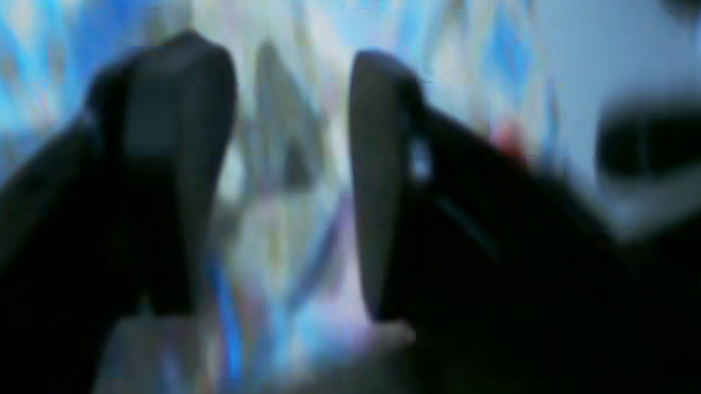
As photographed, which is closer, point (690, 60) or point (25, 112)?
point (25, 112)

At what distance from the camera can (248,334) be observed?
206 mm

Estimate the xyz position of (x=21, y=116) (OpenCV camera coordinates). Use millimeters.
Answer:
(-91, -22, 164)

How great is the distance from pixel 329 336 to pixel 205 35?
110 millimetres

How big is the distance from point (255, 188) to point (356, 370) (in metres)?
0.075

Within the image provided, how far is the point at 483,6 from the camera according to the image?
0.263 meters

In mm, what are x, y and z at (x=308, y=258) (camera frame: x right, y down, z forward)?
(-15, 20, 218)

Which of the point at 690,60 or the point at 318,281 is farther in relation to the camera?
the point at 690,60

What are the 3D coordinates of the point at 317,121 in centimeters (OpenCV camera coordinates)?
(-1.2, -2.6, 21.9)

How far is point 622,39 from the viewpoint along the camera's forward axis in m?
0.315

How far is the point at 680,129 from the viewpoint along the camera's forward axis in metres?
0.337

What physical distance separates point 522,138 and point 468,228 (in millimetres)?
206

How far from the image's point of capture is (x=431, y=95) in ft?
0.811

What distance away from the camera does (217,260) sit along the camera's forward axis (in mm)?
199

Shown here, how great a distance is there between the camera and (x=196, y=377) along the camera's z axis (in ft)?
0.643

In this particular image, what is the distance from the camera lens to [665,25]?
0.334m

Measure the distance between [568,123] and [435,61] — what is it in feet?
0.259

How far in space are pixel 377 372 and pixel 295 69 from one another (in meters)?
0.111

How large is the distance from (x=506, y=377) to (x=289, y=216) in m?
0.143

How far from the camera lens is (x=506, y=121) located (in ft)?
0.883
